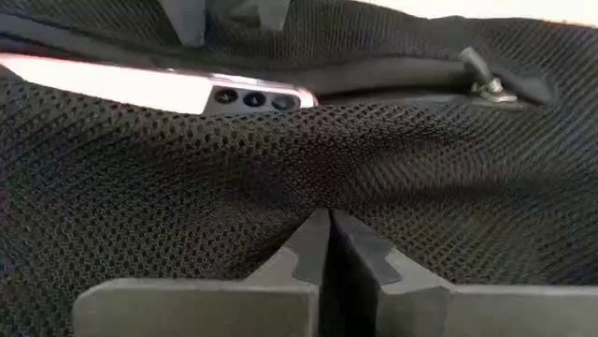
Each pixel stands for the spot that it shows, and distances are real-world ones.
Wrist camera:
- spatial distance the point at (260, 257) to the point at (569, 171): 0.130 m
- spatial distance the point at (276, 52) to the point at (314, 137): 0.082 m
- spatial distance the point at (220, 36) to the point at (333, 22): 0.062 m
